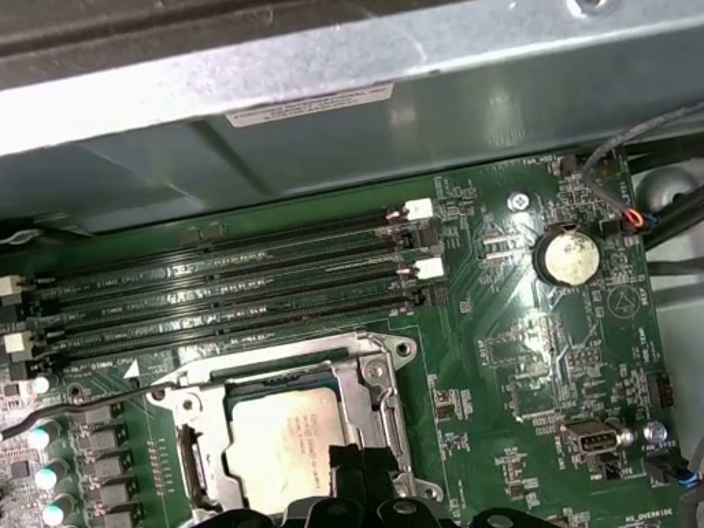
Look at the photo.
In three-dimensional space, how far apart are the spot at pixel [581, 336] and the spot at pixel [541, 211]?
49 mm
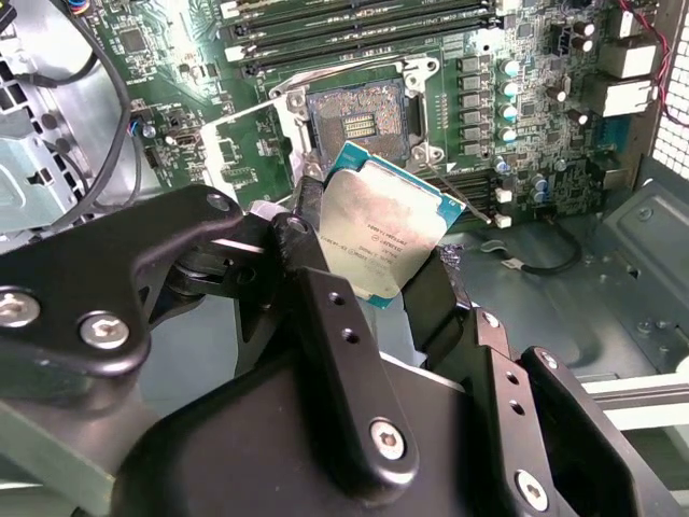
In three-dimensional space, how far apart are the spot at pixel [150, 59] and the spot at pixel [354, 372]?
252 mm
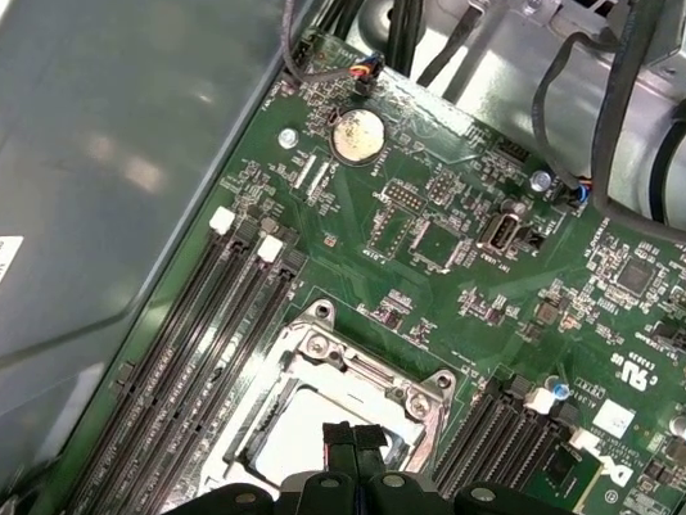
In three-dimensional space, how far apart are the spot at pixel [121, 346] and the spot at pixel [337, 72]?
140 mm
